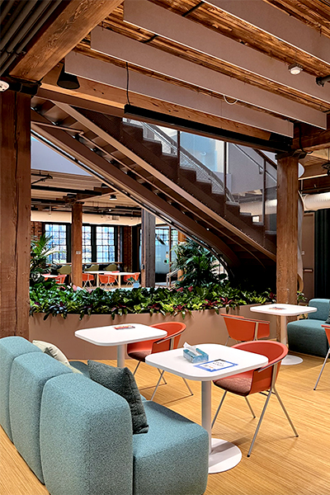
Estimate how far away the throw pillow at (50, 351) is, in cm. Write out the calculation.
Edges: (32, 340), (69, 362)
Actual span ≈ 35.8 cm
Span in the image = √((69 - 32)² + (362 - 340)²) = 43 px
Focal length ≈ 410 px
Distance = focal length · actual span / span in the image = 410 · 35.8 / 43 = 341.3 cm
